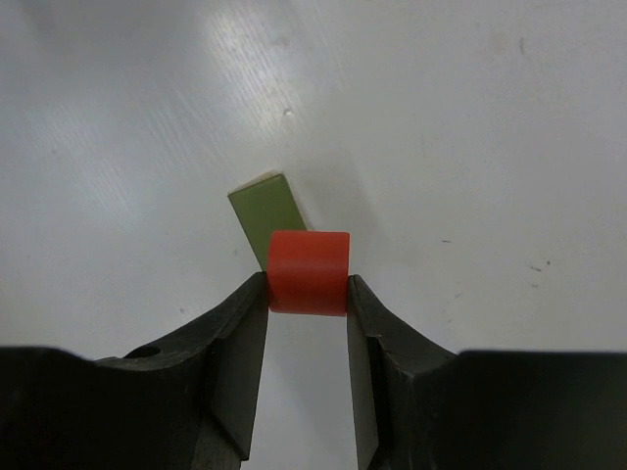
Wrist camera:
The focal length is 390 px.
Operator: Which has more distance from the camera: the spot at pixel <312, 327> or the spot at pixel <182, 433>?
Robot: spot at pixel <312, 327>
Operator: Along the viewing direction, how far away is the spot at pixel <603, 296>, in centimeters? Roughly is fine. Leave out the unit.
Robot: 32
Operator: How far does the spot at pixel <534, 232> lie from the point of view of this shot, in centimeters? Roughly is fine. Leave out the unit.
Robot: 30
Operator: Work out how far the spot at pixel <496, 372> is from the camera's viewpoint. Answer in centimeters. Roughly is fine. Leave out the unit.
Robot: 3
Operator: Check whether the distance from the camera to the spot at pixel <498, 268> is below 60 cm.
Robot: yes
Operator: What distance is the spot at pixel <95, 37> from the camera at, in centimeters? Roughly is fine. Leave out the unit.
Robot: 25
